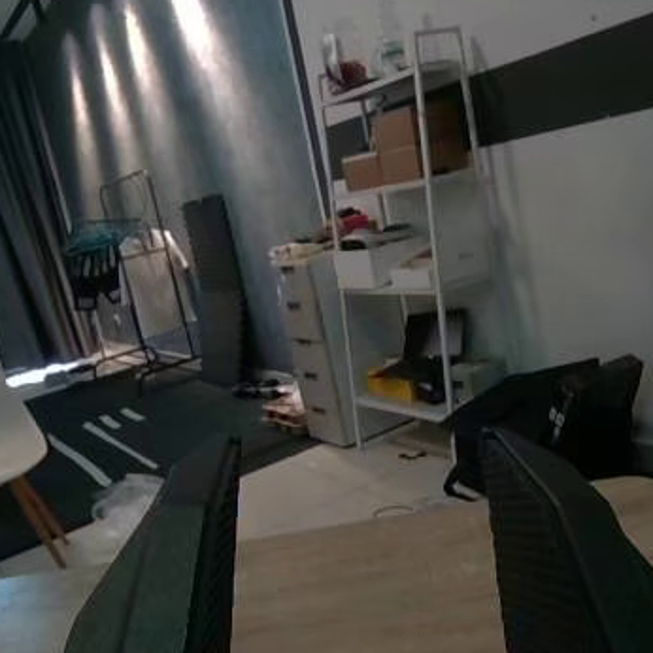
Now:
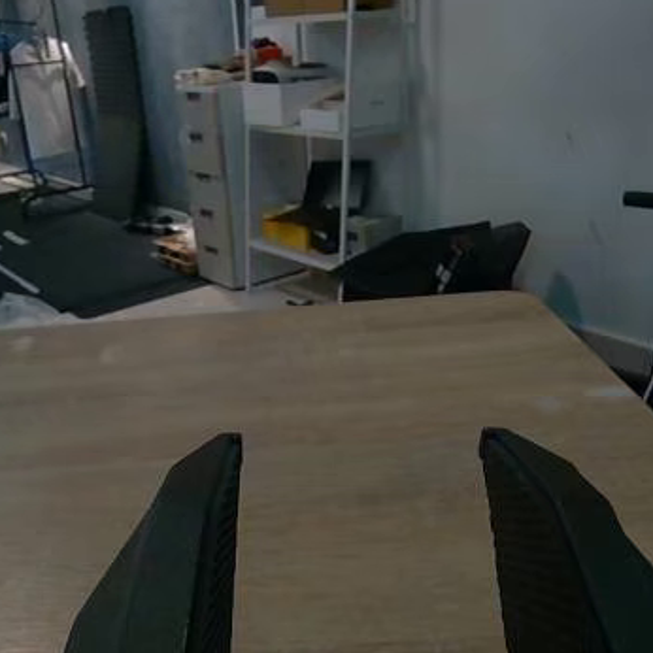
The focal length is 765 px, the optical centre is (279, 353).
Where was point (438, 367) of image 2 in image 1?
hidden
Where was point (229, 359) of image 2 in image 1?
[347, 577]
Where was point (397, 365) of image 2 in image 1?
hidden
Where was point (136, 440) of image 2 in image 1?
out of view
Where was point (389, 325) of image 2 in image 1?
hidden
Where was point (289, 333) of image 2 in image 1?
[404, 541]
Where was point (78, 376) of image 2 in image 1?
hidden
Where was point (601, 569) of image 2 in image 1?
on the gripper
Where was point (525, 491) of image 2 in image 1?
on the gripper
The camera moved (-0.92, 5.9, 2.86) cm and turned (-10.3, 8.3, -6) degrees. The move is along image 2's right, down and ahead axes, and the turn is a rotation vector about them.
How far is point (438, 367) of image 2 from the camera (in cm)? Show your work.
Match in image 1: hidden, so can't triangulate
Depth ≈ 53.5 cm
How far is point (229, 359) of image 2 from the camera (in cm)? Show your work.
Match in image 1: (347, 577)
Lens distortion: small
With the camera's turn undone = (347, 577) rotated by (10.3, -8.3, 6) degrees = (220, 434)
Disparity in y = 434 - 359 = 75 px
Pixels from centre = 434 - 353 = 81 px
Depth = (focal length · move down - pixels from centre · move ahead) / disparity = (765 · 5.9 - 81 · 2.86) / 75 = (4513.5 - 231.66) / 75 = 4281.84 / 75 = 57.1 cm
